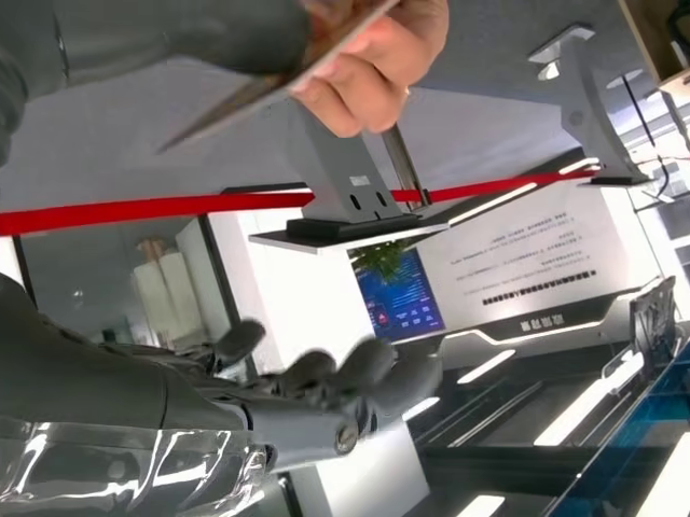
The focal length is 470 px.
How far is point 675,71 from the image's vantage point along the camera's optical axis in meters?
1.760

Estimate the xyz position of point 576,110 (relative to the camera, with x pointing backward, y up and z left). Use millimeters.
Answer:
(-3010, 928, -1441)

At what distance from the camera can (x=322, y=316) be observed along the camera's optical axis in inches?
145.59

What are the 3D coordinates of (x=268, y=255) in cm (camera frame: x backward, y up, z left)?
(-355.6, 2.0, 59.0)

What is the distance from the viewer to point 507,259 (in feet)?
26.007

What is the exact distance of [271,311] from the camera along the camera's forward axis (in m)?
3.423

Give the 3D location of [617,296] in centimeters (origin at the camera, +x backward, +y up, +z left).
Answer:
(-696.2, -55.6, -392.1)

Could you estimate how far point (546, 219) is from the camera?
24.432 feet

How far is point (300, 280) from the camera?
366.4cm

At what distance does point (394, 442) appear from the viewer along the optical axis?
3.778 meters

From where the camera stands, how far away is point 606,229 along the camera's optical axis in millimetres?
6961

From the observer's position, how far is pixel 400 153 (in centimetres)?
183.5
